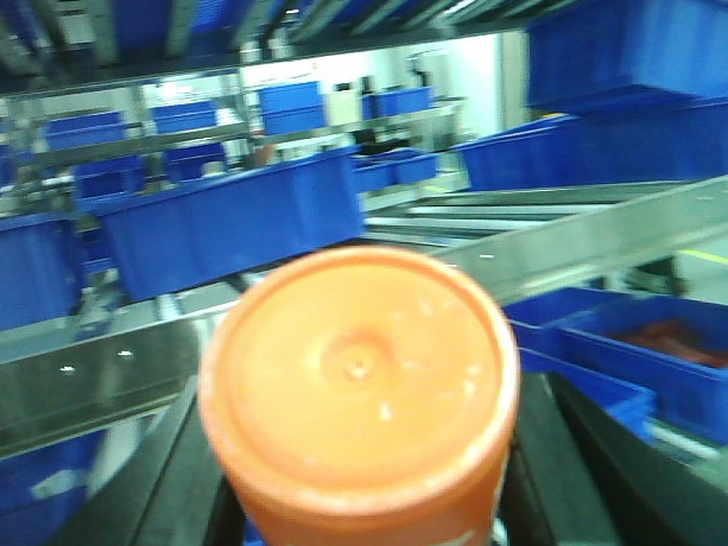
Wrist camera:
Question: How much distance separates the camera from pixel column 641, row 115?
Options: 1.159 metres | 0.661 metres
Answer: 1.159 metres

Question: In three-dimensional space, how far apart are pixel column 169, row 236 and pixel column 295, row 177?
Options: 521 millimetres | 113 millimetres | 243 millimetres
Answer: 243 millimetres

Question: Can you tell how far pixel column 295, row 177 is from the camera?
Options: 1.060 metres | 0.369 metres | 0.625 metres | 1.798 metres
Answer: 1.060 metres

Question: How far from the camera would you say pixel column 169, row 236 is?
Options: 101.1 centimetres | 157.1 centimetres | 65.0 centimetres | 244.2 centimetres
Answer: 101.1 centimetres

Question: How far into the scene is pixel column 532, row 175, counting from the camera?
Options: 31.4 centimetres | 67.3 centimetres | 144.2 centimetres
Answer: 144.2 centimetres

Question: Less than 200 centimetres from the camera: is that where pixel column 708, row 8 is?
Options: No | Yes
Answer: Yes

